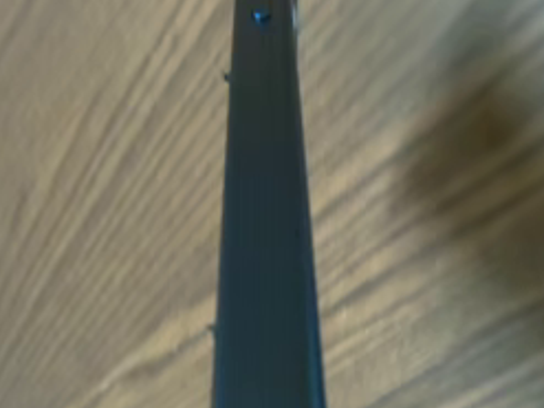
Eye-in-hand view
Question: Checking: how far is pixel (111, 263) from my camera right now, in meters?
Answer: 0.336

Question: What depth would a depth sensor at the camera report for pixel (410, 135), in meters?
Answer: 0.227

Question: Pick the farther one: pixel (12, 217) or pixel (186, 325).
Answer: pixel (12, 217)

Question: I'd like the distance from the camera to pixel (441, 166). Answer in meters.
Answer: 0.220

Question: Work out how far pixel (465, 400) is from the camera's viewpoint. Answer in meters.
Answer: 0.210

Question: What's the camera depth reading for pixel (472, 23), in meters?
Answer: 0.215

